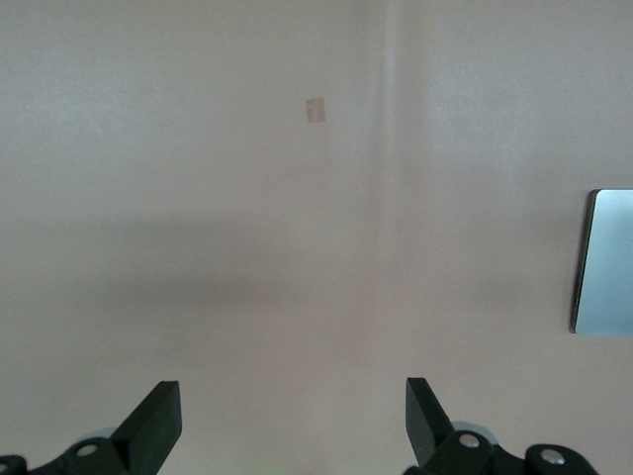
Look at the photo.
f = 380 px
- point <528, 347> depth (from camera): 564 mm.
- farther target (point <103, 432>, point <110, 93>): Point <103, 432>.
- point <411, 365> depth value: 573 mm.
